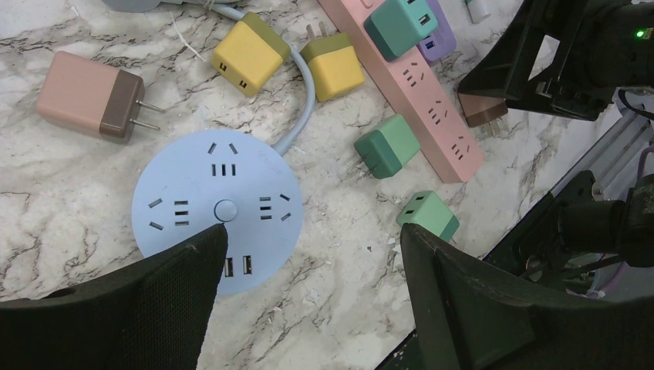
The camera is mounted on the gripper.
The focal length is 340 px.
Operator: Seen by the camera, which item is not farther left, the pink power strip or the round blue socket hub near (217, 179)?
Robot: the pink power strip
Operator: With pixel rows counted downward from the top edge, which has the larger row number, the pink power strip or the dark teal plug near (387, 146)?
Robot: the dark teal plug
Operator: If the robot finishes with the dark teal plug and moves on to the round blue socket hub, is its sideways motion in the image to the right or left?
Robot: left
